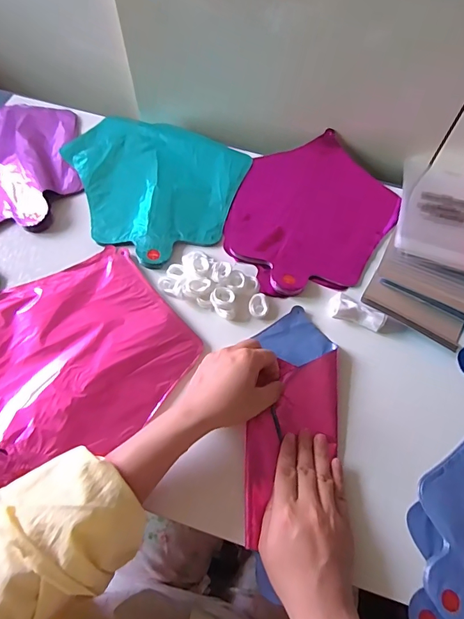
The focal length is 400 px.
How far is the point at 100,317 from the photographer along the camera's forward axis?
45.9cm

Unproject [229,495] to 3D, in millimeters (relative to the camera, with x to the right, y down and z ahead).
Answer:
(-2, 181, 393)

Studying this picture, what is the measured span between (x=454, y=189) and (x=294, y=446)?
429mm

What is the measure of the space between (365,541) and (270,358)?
18.4 centimetres

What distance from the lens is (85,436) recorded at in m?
0.397

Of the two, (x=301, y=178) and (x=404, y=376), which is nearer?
(x=404, y=376)

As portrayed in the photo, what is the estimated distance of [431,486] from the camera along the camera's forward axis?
389 millimetres

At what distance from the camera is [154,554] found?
1.560 ft

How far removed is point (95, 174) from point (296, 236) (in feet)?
0.969

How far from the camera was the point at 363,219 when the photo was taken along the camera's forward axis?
1.753ft

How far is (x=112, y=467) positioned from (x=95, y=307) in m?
0.201

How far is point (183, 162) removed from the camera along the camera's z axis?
1.895 ft

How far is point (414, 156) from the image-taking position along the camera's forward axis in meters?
0.613

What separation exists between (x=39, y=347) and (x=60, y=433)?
101 millimetres

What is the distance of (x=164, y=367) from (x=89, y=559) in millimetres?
184

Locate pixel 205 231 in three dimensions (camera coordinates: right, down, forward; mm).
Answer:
(-34, -102, 522)

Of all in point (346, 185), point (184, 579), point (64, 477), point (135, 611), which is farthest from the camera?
point (346, 185)

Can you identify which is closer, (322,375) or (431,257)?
(322,375)

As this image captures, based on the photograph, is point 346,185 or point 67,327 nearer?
point 67,327

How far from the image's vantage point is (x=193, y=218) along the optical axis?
0.529 metres

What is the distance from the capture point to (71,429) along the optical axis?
0.400 meters

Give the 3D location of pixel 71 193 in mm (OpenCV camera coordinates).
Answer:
(-217, -157, 545)

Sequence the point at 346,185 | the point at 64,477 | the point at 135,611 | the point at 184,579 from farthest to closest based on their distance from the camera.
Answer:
the point at 346,185 > the point at 184,579 > the point at 135,611 > the point at 64,477
